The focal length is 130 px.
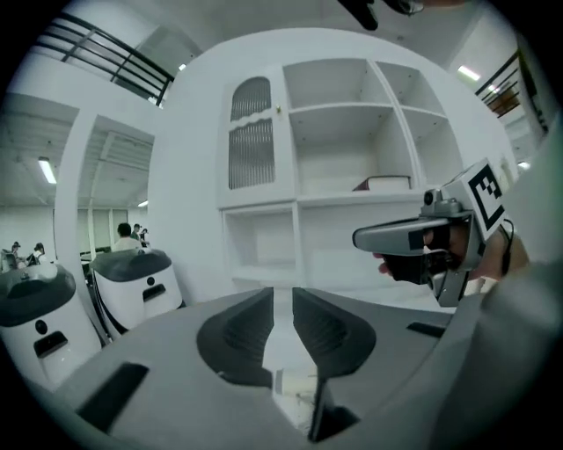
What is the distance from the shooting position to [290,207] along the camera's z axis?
0.423m

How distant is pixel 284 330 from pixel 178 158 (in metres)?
1.421

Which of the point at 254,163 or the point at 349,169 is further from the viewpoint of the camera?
the point at 349,169

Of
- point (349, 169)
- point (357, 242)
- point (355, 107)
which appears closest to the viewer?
point (357, 242)

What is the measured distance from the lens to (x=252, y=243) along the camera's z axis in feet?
2.184

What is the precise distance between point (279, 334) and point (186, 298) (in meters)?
0.929

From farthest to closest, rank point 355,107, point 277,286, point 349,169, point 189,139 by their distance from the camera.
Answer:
point 189,139 > point 277,286 > point 349,169 > point 355,107

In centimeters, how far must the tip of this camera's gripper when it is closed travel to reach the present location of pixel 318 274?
59.9

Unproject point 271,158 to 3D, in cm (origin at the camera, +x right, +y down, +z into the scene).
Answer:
(-3.6, -21.7, 41.8)

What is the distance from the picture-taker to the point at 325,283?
0.631 m

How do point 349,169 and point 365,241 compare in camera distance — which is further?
point 349,169

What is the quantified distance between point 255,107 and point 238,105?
0.322ft

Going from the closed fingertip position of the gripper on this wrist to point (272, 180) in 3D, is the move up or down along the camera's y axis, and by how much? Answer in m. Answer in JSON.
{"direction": "up", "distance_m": 0.192}

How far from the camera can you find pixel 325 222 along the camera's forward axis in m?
0.629

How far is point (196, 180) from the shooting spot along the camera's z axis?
2.680ft

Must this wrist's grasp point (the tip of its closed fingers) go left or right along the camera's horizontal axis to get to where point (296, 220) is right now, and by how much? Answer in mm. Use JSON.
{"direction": "right", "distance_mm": 38}

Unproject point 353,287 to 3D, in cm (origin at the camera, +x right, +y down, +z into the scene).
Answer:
(36.0, 32.9, 58.8)

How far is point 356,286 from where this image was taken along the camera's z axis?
58.2 cm

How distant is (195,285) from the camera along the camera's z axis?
84.3 centimetres

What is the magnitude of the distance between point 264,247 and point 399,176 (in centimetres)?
66.3

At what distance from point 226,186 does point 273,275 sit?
0.371m

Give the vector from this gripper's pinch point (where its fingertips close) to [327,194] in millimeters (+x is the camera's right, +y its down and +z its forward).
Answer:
(130, -140, 276)

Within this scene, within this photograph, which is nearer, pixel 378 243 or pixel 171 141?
pixel 378 243

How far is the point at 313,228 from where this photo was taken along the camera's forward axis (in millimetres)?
647

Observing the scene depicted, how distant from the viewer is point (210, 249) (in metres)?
0.780

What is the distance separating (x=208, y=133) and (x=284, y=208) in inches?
35.04

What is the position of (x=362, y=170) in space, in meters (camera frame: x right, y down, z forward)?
(0.391, -0.259, 0.561)
